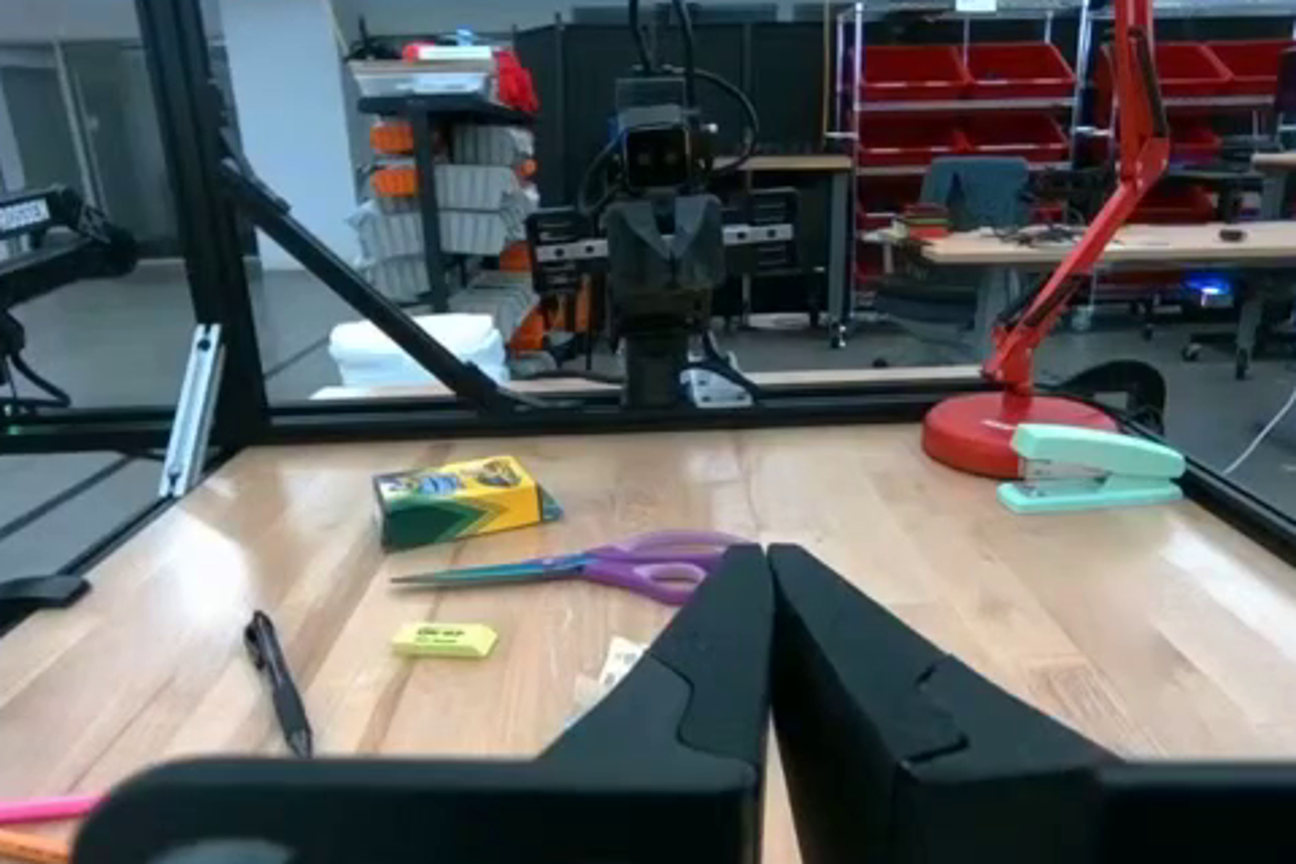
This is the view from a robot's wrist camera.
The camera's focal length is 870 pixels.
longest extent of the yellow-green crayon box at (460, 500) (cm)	10
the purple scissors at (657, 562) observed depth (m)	0.52
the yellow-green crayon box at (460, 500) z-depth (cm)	56
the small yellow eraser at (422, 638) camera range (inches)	18
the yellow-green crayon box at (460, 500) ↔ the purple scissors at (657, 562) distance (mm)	138
